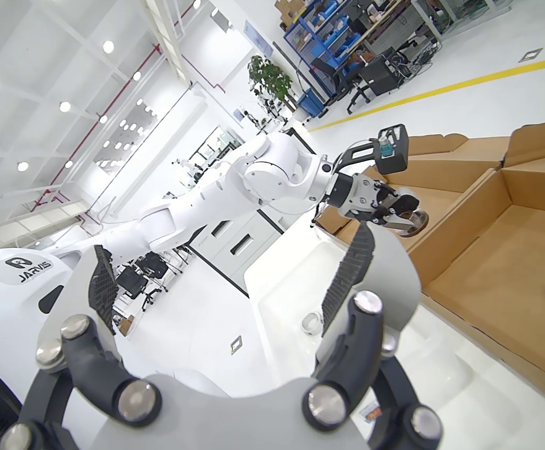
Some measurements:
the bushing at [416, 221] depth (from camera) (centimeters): 44
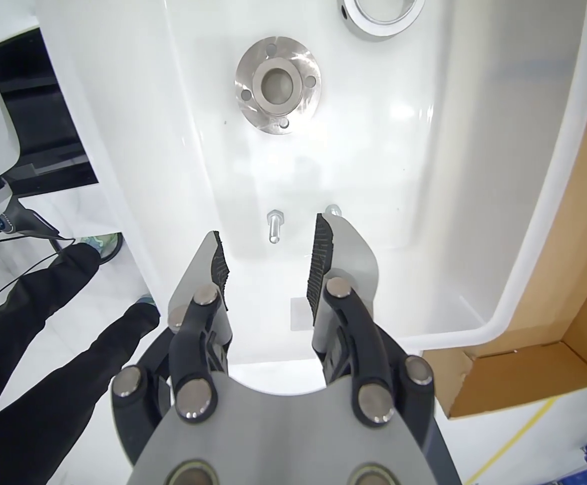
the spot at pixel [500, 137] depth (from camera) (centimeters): 15
